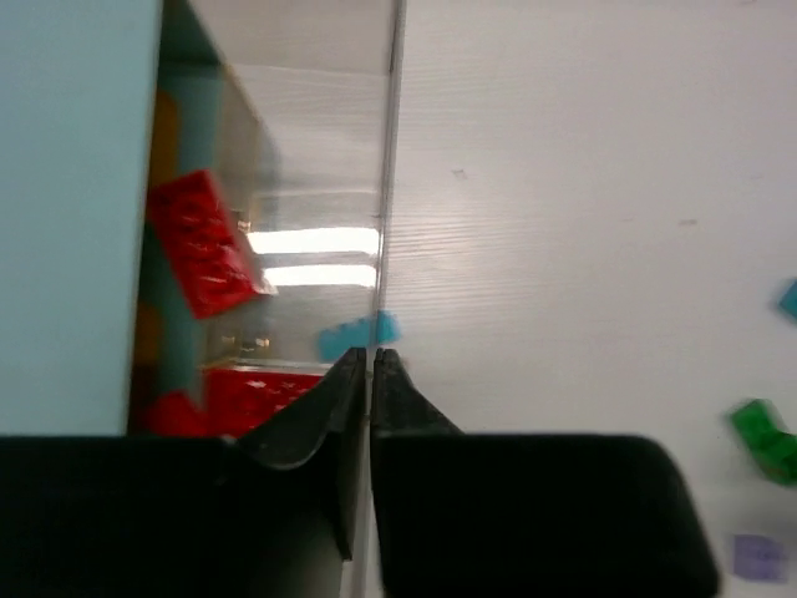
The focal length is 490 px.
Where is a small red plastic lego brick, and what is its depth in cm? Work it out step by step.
Position in the image: (212, 258)
Opposite edges: (174, 181), (234, 305)
Size in pixels = sqrt((234 - 174)^2 + (305 - 181)^2) = 138 px
Physical size: about 6.8 cm
Depth = focal length * physical size / size in pixels = 490 * 6.8 / 138 = 24.1 cm
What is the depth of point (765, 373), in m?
0.425
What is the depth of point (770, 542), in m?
0.419
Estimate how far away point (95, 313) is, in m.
0.174
